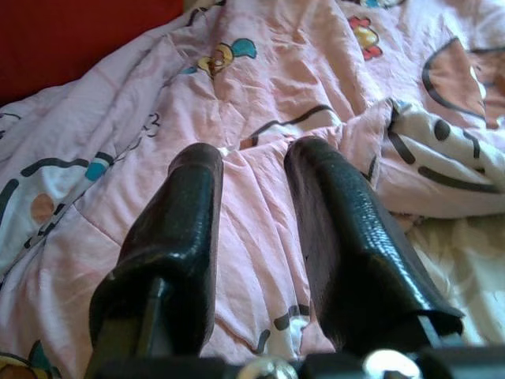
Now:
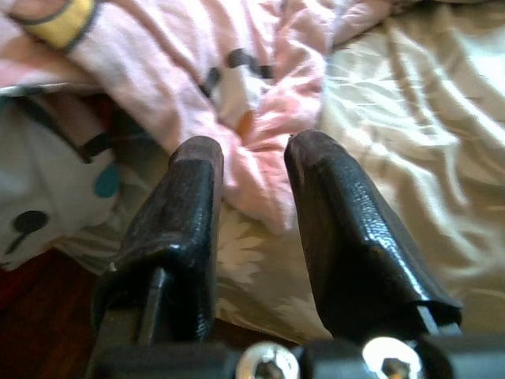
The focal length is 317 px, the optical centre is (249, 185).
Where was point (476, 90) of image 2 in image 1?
[488, 331]
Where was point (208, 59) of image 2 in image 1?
[261, 326]
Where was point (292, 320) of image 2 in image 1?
out of view
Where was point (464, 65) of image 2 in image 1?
[478, 296]
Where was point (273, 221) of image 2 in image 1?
out of view
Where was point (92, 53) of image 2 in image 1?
hidden
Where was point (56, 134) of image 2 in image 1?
out of view
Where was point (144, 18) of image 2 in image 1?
[217, 317]
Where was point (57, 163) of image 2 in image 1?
out of view
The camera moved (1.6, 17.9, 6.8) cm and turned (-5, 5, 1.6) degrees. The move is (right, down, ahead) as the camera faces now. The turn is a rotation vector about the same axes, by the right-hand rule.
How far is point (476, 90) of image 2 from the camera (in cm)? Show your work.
Same point in image 1: (488, 331)
Lens distortion: small
With the camera's turn undone = (488, 331) rotated by (5, -5, -1.6) degrees = (444, 286)
Parallax in y = 286 - 90 = 196 px
Pixels from centre = 286 - 185 = 101 px
Depth = (focal length · move down - pixels from centre · move ahead) / parallax = (317 · 17.9 - 101 · 6.8) / 196 = (5674.3 - 686.8) / 196 = 4987.5 / 196 = 25.4 cm
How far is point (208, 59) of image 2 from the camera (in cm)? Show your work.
Same point in image 1: (261, 326)
Lens distortion: small
With the camera's turn undone = (261, 326) rotated by (5, -5, -1.6) degrees = (237, 294)
Parallax in y = 294 - 59 = 235 px
Pixels from centre = 294 - 185 = 109 px
Depth = (focal length · move down - pixels from centre · move ahead) / parallax = (317 · 17.9 - 109 · 6.8) / 235 = (5674.3 - 741.2) / 235 = 4933.1 / 235 = 21.0 cm
